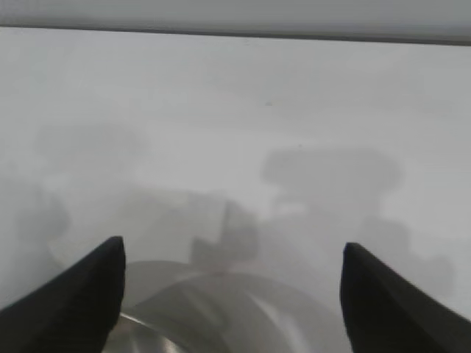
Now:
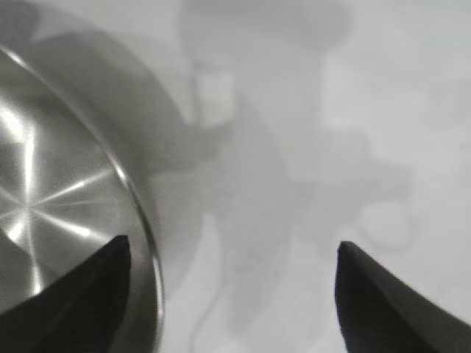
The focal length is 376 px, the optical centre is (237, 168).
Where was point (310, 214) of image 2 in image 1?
out of view
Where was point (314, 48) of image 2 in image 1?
[348, 223]
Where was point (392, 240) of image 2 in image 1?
out of view
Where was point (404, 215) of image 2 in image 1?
out of view
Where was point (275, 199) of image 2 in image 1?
out of view
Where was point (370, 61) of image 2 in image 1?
[414, 233]
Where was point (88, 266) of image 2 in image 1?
on the gripper
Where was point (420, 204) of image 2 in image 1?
out of view
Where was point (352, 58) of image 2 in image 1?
[392, 231]
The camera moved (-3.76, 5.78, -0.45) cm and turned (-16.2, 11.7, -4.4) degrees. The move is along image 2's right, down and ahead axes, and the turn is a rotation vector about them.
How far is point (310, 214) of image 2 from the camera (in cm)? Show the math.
Same point in image 1: out of view, so can't triangulate
Depth by eye ≈ 31.1 cm
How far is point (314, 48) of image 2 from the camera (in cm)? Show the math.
Same point in image 1: (348, 223)
Lens distortion: small
Without the rotation = (348, 223) rotated by (16.2, -11.7, 4.4) degrees = (267, 121)
Disparity in y = 121 − 48 = 73 px
Pixels from centre = 121 − 168 = -47 px
Depth = (focal length × move down − pixels from centre × move ahead) / disparity = (376 × 5.78 − (-47) × (-0.45)) / 73 = (2173.28 − 21.15) / 73 = 2152.13 / 73 = 29.5 cm
